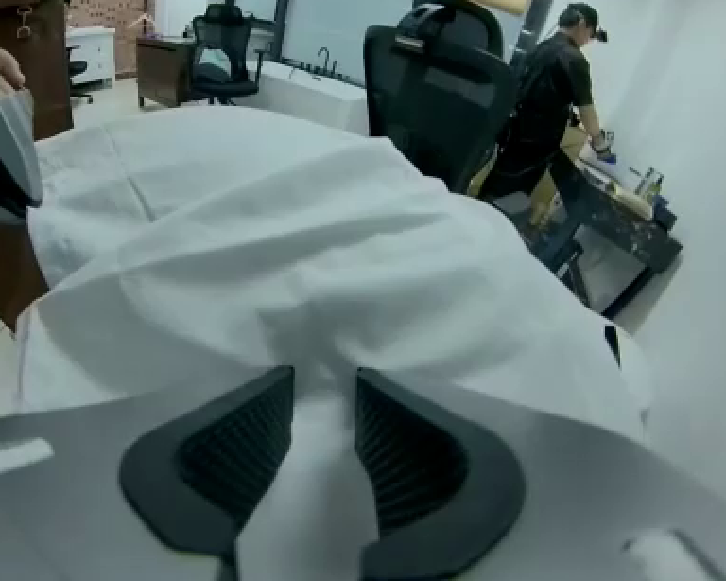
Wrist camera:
> Camera-wise, the point at x=360, y=127 or the point at x=157, y=150, which is closer?
the point at x=157, y=150
> Figure out the depth difference between the point at x=439, y=88 and the closer point at x=155, y=203
44.5 centimeters
> Give the depth of the point at x=273, y=186 relative to the camera.
13.6 centimeters
> Checking: how far is the point at x=305, y=89 from my camera right now?
188.8 centimeters
